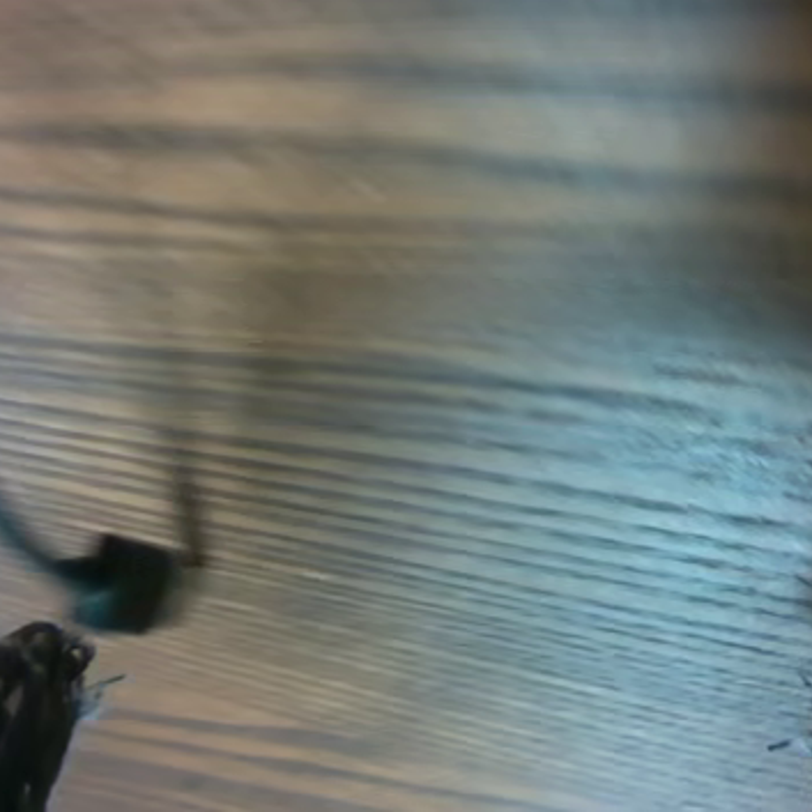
the small plug at (127, 585) forward distance from tips along the gripper's axis - 5 centimeters
sideways move to the small plug at (127, 585) - Left by 7 centimeters
